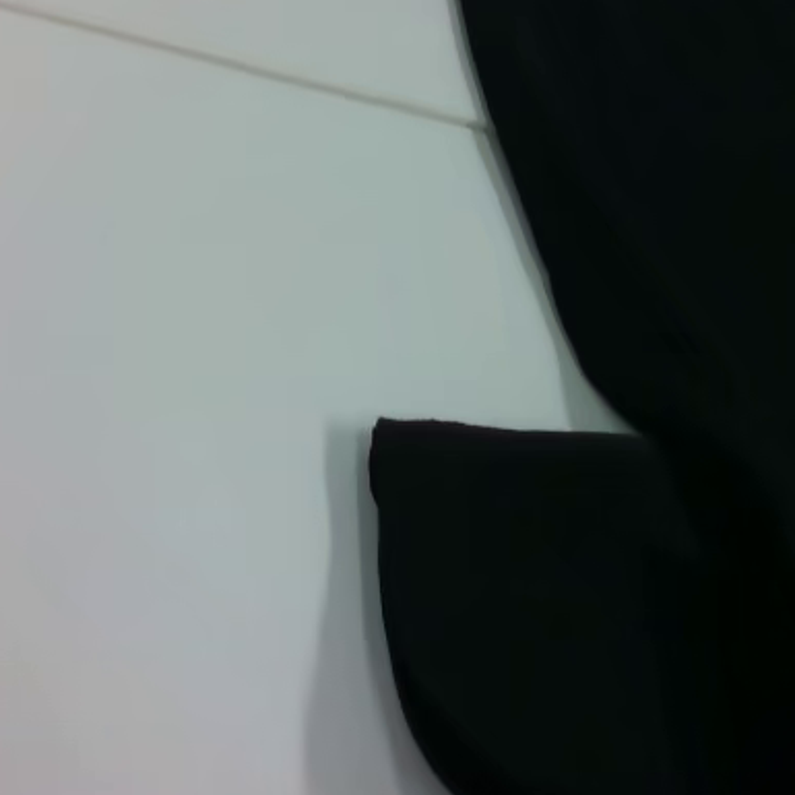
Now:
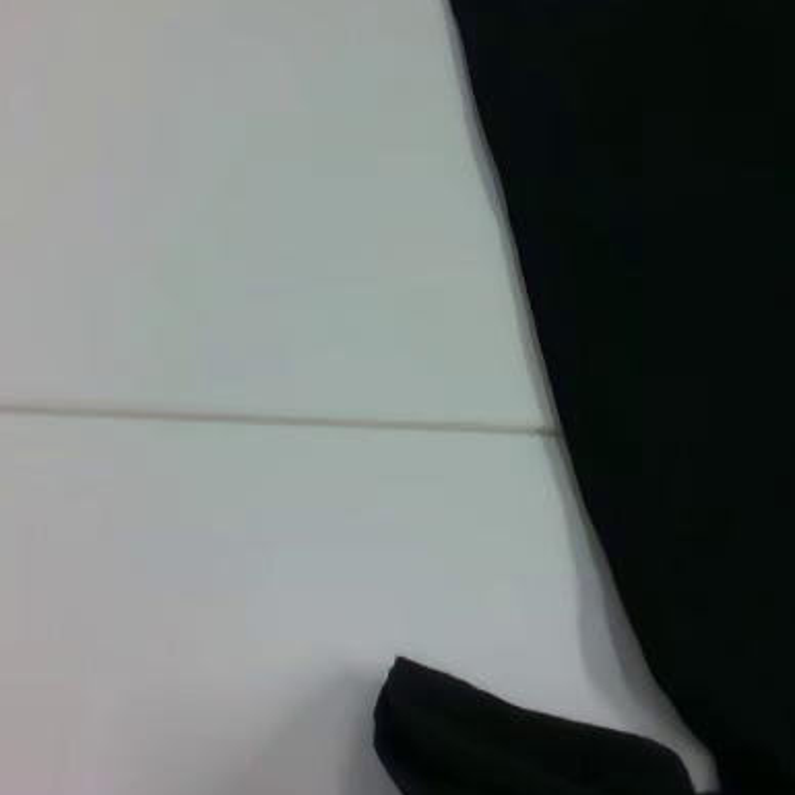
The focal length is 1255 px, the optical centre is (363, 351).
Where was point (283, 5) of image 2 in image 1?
out of view
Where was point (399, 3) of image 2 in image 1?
out of view
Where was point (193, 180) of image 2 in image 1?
out of view
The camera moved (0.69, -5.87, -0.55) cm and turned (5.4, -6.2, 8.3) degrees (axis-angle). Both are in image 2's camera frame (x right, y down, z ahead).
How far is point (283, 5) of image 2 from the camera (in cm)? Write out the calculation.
In image 1: out of view, so can't triangulate
Depth ≈ 51.1 cm
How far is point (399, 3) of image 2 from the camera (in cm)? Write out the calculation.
In image 1: out of view, so can't triangulate
Depth ≈ 53.0 cm
